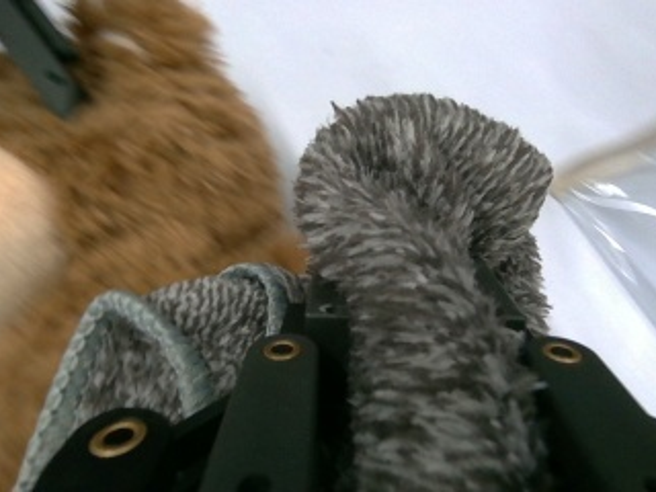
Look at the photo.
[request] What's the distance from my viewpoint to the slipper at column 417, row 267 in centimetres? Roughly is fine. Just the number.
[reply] 7
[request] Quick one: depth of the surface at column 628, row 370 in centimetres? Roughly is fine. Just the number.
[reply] 18
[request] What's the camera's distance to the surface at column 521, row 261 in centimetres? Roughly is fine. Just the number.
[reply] 11
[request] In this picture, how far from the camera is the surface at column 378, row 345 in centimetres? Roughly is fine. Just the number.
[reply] 7
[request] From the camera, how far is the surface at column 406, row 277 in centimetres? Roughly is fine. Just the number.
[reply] 7
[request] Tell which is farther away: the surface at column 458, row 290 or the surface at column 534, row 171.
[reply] surface at column 534, row 171
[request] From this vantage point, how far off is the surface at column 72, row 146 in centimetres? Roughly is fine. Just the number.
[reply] 13
